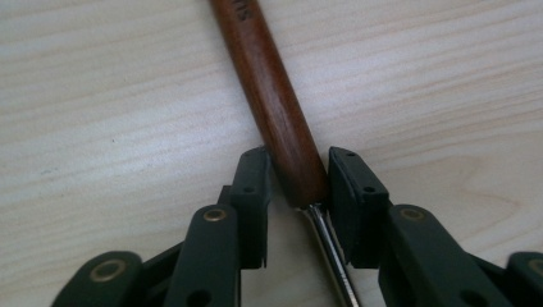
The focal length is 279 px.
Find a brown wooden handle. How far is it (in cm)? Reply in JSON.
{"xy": [275, 109], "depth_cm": 8.6}
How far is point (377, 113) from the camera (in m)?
0.112
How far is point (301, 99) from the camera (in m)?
0.112
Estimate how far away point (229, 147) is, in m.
0.112
